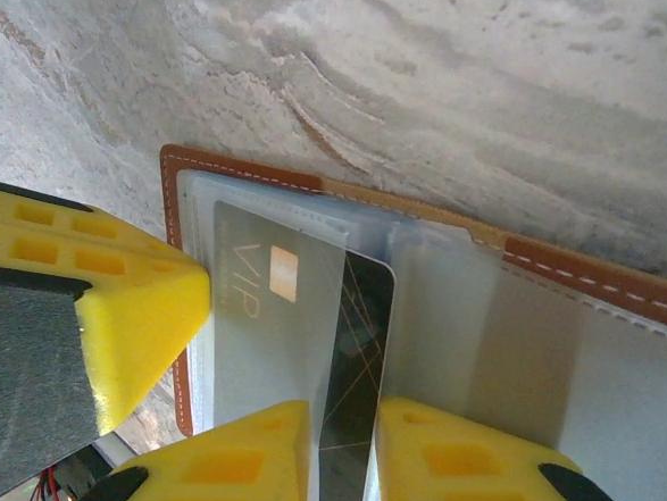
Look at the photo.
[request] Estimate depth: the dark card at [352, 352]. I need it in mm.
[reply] The dark card at [352, 352] has a depth from the camera of 92 mm.
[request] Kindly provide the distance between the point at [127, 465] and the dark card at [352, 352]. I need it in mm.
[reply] Measured in 3D, the distance from the point at [127, 465] to the dark card at [352, 352] is 45 mm.
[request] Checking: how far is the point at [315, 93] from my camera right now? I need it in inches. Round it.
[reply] The estimated depth of the point at [315, 93] from the camera is 4 in.
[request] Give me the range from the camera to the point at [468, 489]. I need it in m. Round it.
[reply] Along the camera's viewing axis, the point at [468, 489] is 0.06 m out.
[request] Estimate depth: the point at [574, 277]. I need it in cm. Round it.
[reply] The camera sees the point at [574, 277] at a depth of 7 cm.
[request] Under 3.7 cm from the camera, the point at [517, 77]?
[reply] no
